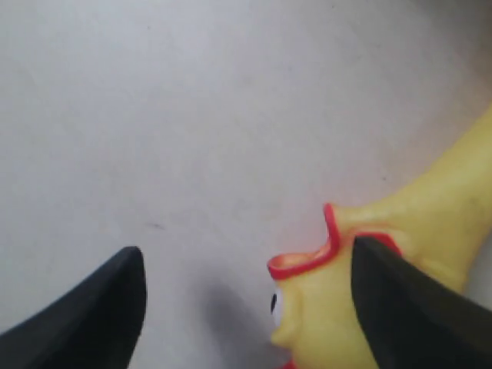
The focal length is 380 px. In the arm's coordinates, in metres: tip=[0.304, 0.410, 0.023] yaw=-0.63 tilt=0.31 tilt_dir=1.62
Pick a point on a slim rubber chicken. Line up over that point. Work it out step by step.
Slim rubber chicken: at (436, 222)
Spot straight below the gripper: (261, 247)
Offset right in the picture ≈ 0.054 m
Offset up in the picture ≈ 0.019 m
Picture right, in the arm's axes = (cos(yaw), sin(yaw)) = (cos(-0.63), sin(-0.63)) = (0.808, -0.589)
Picture up, in the arm's axes = (-sin(yaw), cos(yaw)) = (0.589, 0.808)
Move = offset right * picture right + offset up * picture up = 0.054 * (0.808, -0.589) + 0.019 * (0.589, 0.808) = (0.055, -0.016) m
New position = tip + move = (0.304, 0.410) + (0.055, -0.016) = (0.359, 0.394) m
Distance to move = sqrt(0.055^2 + (-0.016)^2) = 0.057 m
Lined up to begin with (within 0.02 m)? 0.057 >= 0.02, so no
